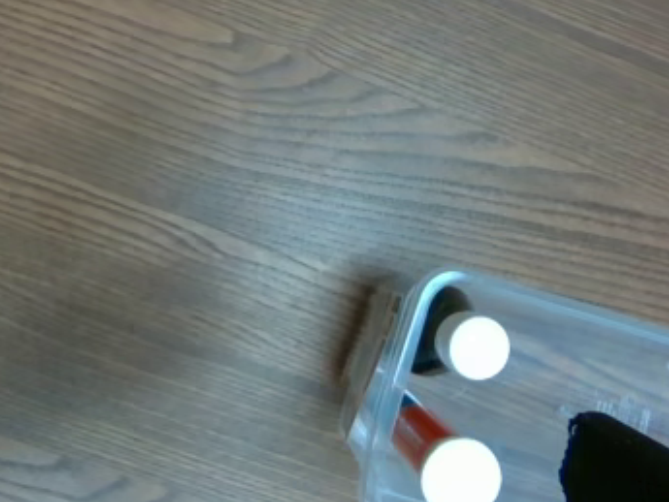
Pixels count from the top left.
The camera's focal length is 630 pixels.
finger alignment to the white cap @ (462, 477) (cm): 8.6 to the right, 14.6 down
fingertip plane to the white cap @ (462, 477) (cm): 11.8
